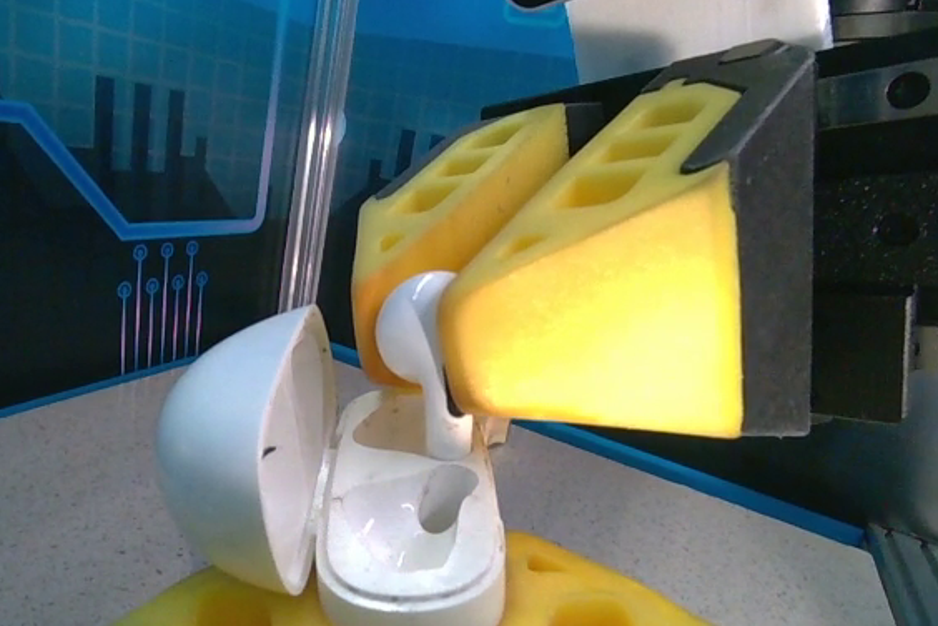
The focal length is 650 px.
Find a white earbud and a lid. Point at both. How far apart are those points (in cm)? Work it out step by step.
White earbud: pixel (406, 327), depth ≈ 7.9 cm
Lid: pixel (248, 418), depth ≈ 6.3 cm
Offset across the image ≈ 1.8 cm
Depth offset = 7.9 − 6.3 = 1.6 cm
Straight-line distance = √(offset across the image² + depth offset²) = √(1.8² + 1.6²) = 2.4 cm
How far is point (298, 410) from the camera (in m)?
0.07
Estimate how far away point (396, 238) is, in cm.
9.8
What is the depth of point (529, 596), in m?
0.07
